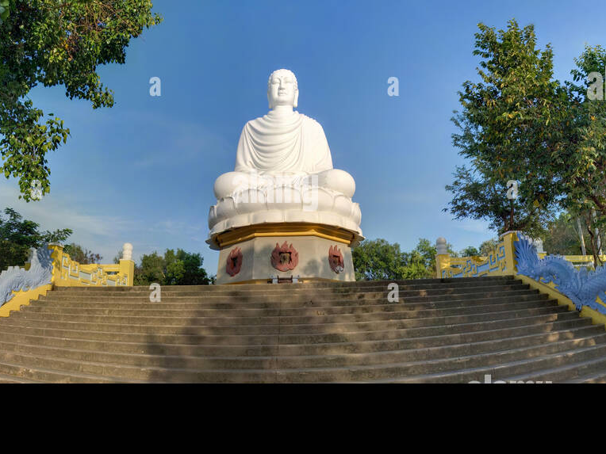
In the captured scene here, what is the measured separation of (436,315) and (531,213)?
8441 mm

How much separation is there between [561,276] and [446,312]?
95.8 inches

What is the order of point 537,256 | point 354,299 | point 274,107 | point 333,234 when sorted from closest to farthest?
point 354,299 → point 537,256 → point 333,234 → point 274,107

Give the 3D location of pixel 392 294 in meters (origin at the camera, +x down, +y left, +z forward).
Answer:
(1.02, -1.34, 7.67)

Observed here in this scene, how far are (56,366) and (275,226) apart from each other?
20.8 ft

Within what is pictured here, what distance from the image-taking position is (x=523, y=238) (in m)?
9.62

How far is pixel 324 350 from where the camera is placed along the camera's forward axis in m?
5.67

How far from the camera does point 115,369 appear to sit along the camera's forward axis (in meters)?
5.44

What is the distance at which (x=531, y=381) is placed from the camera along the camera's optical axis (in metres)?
5.41

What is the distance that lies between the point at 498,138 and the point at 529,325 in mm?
4961

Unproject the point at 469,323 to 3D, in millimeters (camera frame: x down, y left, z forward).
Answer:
(1284, -2201, 6754)

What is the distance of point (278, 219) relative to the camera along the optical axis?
1134 centimetres

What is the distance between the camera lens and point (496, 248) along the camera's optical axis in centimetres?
1039

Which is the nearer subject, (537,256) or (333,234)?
(537,256)

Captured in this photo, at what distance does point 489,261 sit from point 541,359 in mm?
4975

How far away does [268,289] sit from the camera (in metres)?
7.82

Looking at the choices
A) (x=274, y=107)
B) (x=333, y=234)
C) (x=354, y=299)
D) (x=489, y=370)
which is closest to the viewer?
(x=489, y=370)

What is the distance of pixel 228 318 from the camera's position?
670 cm

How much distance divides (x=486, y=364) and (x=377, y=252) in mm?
21241

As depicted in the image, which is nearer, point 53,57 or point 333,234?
point 53,57

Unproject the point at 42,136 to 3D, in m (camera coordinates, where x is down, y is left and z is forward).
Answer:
(-1.45, 4.20, 7.80)
